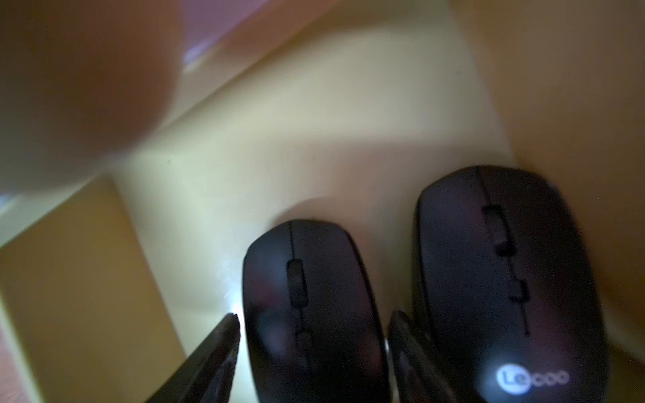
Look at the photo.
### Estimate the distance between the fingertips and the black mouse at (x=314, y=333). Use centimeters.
~1.3 centimetres.

